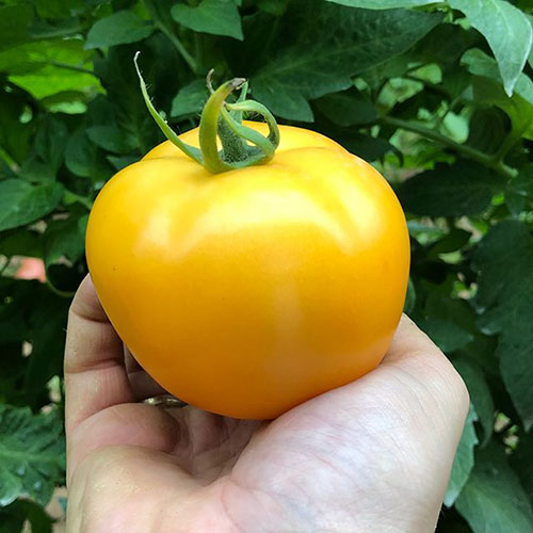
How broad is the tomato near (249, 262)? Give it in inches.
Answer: A grasp on the tomato near (249, 262) requires a jaw opening of about 3.5 inches.
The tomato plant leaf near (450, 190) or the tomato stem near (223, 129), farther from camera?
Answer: Checking the tomato plant leaf near (450, 190) against the tomato stem near (223, 129), the farther from the camera turns out to be the tomato plant leaf.
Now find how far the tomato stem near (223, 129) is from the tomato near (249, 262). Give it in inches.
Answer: Straight-line distance, the tomato near (249, 262) to the tomato stem near (223, 129): 1.8 inches.
